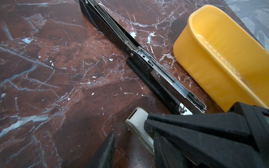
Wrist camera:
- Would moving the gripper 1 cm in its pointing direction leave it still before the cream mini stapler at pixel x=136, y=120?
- Yes
